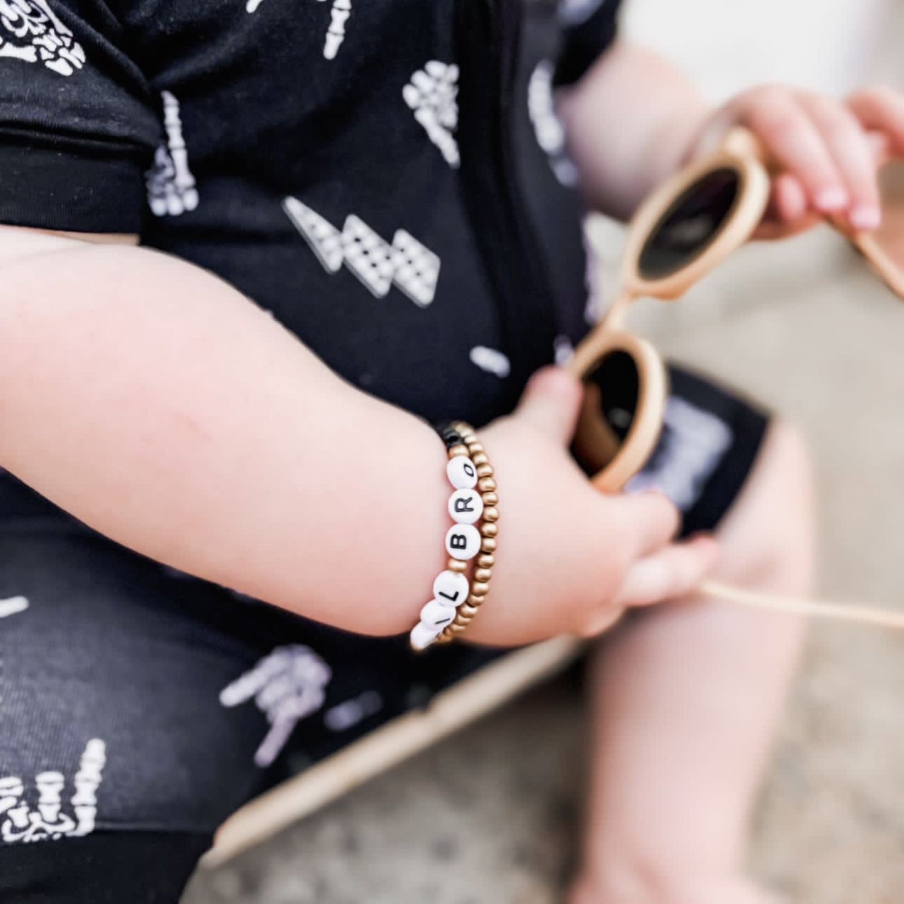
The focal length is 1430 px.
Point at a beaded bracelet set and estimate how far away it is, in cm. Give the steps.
Pixel: (463, 540)
Edges: (446, 643), (472, 428)
Apparent size = sqrt((472 - 446)^2 + (643 - 428)^2) = 217 px
Physical size: about 4.4 cm
Depth = focal length * physical size / apparent size = 1430 * 4.4 / 217 = 29.0 cm
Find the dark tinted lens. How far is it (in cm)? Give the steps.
Pixel: (607, 410)
Edges: (589, 473), (624, 351)
Apparent size = sqrt((624 - 589)^2 + (473 - 351)^2) = 127 px
Physical size: about 2.9 cm
Depth = focal length * physical size / apparent size = 1430 * 2.9 / 127 = 32.7 cm
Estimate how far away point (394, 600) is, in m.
0.292
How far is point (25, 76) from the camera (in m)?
0.268
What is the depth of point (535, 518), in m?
0.298
